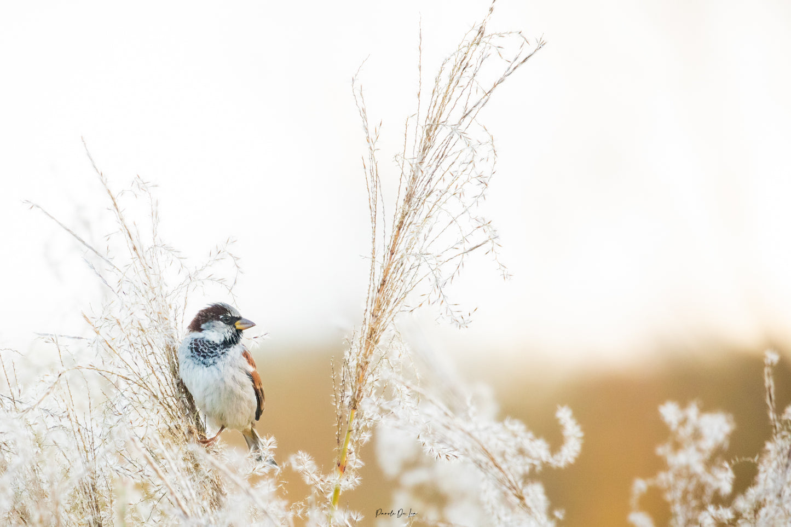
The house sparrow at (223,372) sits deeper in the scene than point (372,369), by 0.148 m.
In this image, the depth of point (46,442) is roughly 0.399 m.
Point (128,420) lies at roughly 0.400 m from the camera.
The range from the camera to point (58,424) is 0.397 m.
